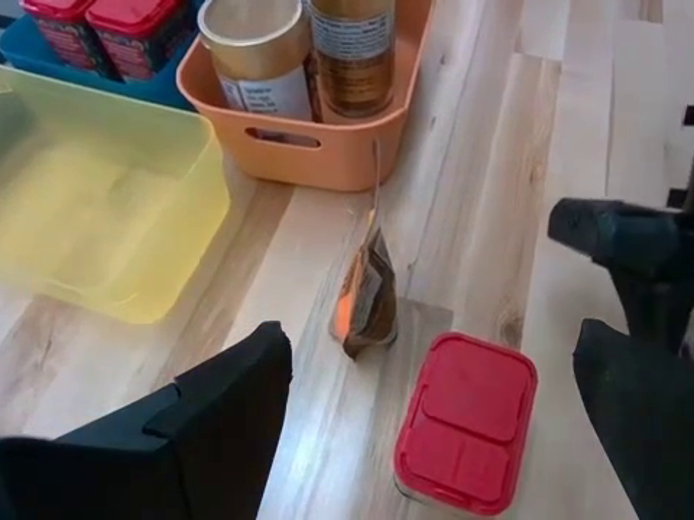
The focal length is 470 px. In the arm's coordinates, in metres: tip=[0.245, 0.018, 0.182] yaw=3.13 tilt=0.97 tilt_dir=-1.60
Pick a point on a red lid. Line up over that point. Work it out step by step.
Red lid: at (469, 410)
Going straight down, the gripper lands at: (411, 447)
Offset right in the picture ≈ 0.024 m
Offset up in the picture ≈ 0.013 m
Picture right, in the arm's axes = (cos(yaw), sin(yaw)) = (cos(3.13), sin(3.13)) = (-1.000, 0.012)
Picture up, in the arm's axes = (-sin(yaw), cos(yaw)) = (-0.012, -1.000)
Move = offset right · picture right + offset up · picture up = 0.024 · (-1.000, 0.012) + 0.013 · (-0.012, -1.000) = (-0.024, -0.013) m
New position = tip + move = (0.245, 0.018) + (-0.024, -0.013) = (0.221, 0.005) m
Length of the move = √((-0.024)² + (-0.013)²) = 0.027 m
Already lined up (within 0.02 m)? 0.027 ≥ 0.02, so no
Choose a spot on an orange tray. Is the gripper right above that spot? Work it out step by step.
Orange tray: at (334, 165)
Going straight down, the gripper lands at: (411, 447)
Offset right in the picture ≈ -0.043 m
Offset up in the picture ≈ 0.182 m
Picture right, in the arm's axes = (cos(yaw), sin(yaw)) = (cos(3.13), sin(3.13)) = (-1.000, 0.012)
Picture up, in the arm's axes = (-sin(yaw), cos(yaw)) = (-0.012, -1.000)
Move = offset right · picture right + offset up · picture up = -0.043 · (-1.000, 0.012) + 0.182 · (-0.012, -1.000) = (0.041, -0.183) m
New position = tip + move = (0.245, 0.018) + (0.041, -0.183) = (0.286, -0.165) m
Length of the move = √(0.041² + (-0.183)²) = 0.188 m
Lined up (within 0.02 m)? 0.188 ≥ 0.02, so no
